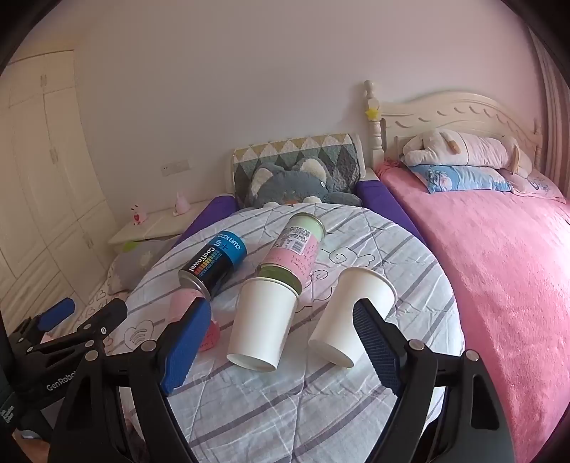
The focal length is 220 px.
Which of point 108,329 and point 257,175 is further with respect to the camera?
point 257,175

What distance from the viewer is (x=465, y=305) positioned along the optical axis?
375 mm

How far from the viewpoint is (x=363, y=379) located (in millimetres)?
175

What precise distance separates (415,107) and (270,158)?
902 mm

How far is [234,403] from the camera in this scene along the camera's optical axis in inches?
7.00

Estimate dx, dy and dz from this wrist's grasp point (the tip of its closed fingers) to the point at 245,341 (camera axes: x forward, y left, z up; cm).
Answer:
(6.2, 3.5, -5.5)

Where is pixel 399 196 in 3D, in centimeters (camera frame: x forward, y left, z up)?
(82.8, -50.7, 20.3)

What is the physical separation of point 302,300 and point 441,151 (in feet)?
3.511

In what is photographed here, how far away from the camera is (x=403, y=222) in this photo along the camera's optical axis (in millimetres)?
639

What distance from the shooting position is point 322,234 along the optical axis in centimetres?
35.5

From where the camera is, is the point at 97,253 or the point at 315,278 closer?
the point at 315,278

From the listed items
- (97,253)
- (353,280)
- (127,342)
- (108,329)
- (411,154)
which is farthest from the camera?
(97,253)

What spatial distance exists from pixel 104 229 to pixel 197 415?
208.5 cm

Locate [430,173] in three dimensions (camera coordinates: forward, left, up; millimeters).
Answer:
(808, -695, 329)

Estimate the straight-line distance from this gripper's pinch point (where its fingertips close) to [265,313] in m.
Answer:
0.093

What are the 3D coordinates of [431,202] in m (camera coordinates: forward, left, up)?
(0.714, -0.600, 0.166)

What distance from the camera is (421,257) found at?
0.986 ft

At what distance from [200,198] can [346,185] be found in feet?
3.189

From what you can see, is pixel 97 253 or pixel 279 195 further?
pixel 97 253

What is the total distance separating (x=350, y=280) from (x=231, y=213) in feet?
3.013

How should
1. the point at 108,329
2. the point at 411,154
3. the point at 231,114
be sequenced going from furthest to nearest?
1. the point at 231,114
2. the point at 411,154
3. the point at 108,329

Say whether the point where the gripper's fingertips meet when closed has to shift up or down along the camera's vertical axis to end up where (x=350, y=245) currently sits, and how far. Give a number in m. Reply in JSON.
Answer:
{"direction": "up", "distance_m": 0.034}

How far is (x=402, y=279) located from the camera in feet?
0.897

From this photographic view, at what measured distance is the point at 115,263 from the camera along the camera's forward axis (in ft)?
3.724

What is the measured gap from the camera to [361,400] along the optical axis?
15.7 cm

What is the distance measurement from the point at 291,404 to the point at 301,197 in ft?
2.867

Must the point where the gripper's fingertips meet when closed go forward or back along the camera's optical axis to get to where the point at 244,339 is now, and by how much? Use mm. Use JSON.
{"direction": "forward", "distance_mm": 64}
